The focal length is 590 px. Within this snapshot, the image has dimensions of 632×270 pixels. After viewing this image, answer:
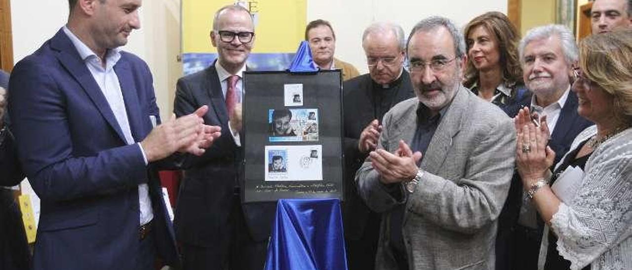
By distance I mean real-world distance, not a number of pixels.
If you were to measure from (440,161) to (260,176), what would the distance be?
63 cm

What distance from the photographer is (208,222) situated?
247cm

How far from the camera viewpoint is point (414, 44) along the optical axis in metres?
2.02

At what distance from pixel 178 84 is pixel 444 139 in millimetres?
1230

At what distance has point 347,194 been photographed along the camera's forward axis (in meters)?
2.58

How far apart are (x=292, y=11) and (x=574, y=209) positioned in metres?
3.51

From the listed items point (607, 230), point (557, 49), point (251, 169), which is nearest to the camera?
point (607, 230)

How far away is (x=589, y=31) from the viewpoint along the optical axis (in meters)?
5.42

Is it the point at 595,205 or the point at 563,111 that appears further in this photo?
the point at 563,111

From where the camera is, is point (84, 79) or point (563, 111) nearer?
point (84, 79)

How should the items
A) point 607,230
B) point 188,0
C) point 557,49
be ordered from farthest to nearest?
point 188,0
point 557,49
point 607,230

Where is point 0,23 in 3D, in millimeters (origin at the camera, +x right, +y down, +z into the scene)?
(-1653, -585, 3100)

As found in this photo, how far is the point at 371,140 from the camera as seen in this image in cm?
238

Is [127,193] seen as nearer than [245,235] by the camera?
Yes

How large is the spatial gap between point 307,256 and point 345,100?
961 millimetres

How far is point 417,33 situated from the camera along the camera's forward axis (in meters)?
2.02

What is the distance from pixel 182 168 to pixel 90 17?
2.37 feet

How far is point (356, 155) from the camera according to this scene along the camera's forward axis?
2.62m

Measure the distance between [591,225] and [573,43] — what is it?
1134mm

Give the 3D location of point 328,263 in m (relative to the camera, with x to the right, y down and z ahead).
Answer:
(0.04, 0.46, 2.13)

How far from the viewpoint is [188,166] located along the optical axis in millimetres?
2383

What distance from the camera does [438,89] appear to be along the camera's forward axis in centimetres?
201

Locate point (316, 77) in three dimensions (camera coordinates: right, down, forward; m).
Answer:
(0.00, -0.21, 2.17)
